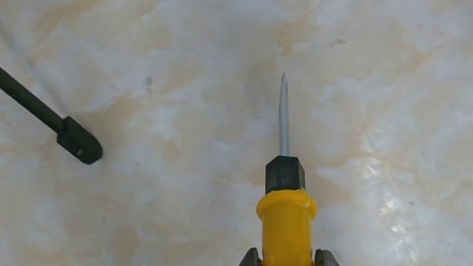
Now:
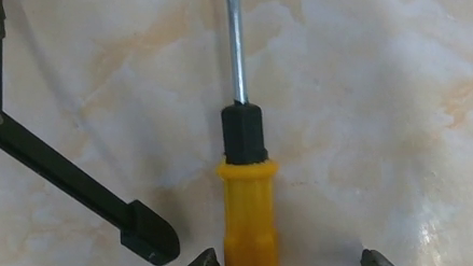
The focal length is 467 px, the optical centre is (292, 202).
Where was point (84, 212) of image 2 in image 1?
[34, 134]
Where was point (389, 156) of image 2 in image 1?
[243, 79]
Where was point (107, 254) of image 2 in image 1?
[51, 165]
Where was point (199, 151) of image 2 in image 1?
[114, 84]
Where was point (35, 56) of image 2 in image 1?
out of view
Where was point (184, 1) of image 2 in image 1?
out of view
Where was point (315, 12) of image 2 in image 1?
out of view
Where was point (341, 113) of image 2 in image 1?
[208, 51]
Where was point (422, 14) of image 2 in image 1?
out of view
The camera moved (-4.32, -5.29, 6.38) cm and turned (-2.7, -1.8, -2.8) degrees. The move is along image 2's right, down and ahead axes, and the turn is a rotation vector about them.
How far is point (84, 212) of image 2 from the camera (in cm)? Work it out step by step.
In image 1: (34, 134)
Lens distortion: small
With the camera's turn undone = (34, 134) rotated by (2.7, 1.8, 2.8) degrees = (55, 101)
Shift in y = 101 - 212 = -111 px
Pixels from centre = 101 - 202 = -101 px
Depth = (focal length · move down - pixels from centre · move ahead) / shift = (467 · (-5.29) - (-101) · 6.38) / (-111) = (-2470.43 - (-644.38)) / (-111) = -1826.05 / (-111) = 16.5 cm
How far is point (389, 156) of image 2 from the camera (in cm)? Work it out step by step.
In image 1: (243, 79)
Lens distortion: small
With the camera's turn undone = (243, 79) rotated by (2.7, 1.8, 2.8) degrees = (264, 54)
Shift in x = 264 - 389 = -125 px
Pixels from centre = 264 - 292 = -28 px
Depth = (focal length · move right - pixels from centre · move ahead) / shift = (467 · (-4.32) - (-28) · 6.38) / (-125) = (-2017.44 - (-178.64)) / (-125) = -1838.8 / (-125) = 14.7 cm
